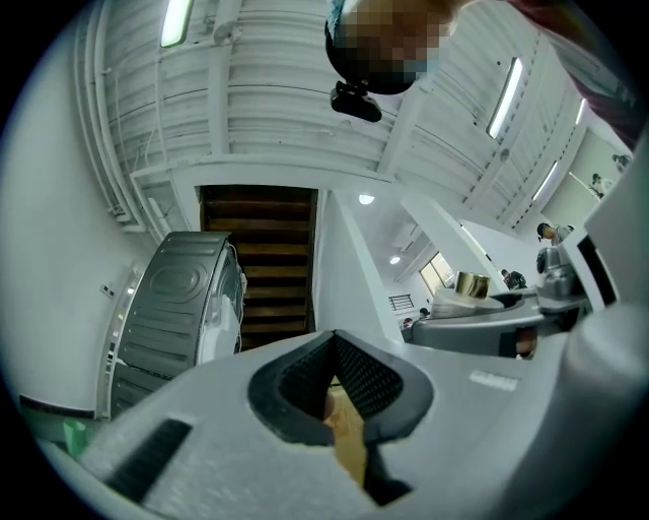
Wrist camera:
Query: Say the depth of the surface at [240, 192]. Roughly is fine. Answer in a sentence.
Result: Its depth is about 147cm.
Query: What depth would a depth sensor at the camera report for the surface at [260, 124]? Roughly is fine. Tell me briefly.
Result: 106cm, roughly.
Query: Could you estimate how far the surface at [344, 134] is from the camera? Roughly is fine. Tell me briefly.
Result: Somewhere near 127cm.
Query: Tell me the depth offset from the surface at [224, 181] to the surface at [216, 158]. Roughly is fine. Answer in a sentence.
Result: Depth difference is -16cm.
